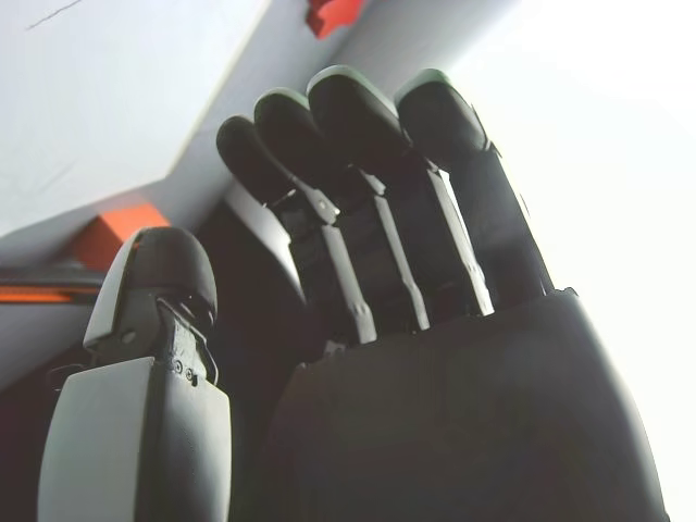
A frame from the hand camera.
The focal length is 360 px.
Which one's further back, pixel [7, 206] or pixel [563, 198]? pixel [563, 198]
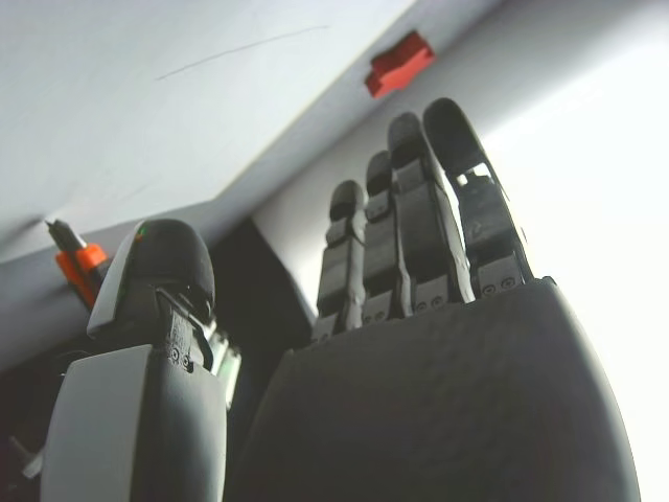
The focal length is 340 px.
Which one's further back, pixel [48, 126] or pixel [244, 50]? pixel [244, 50]
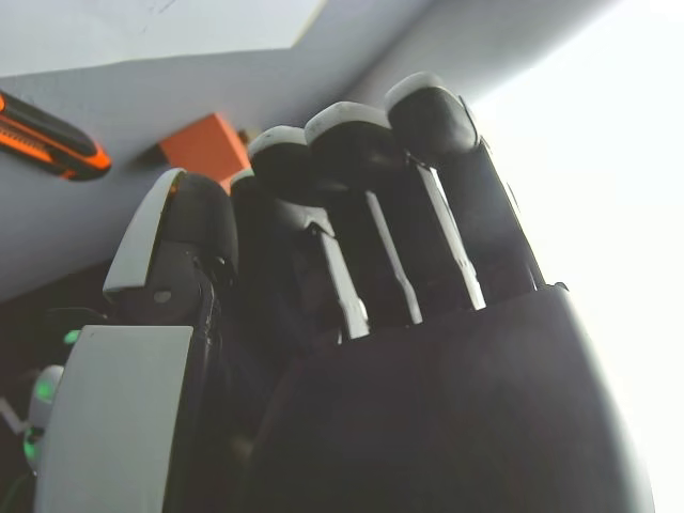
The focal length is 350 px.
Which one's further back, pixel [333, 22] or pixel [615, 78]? pixel [615, 78]
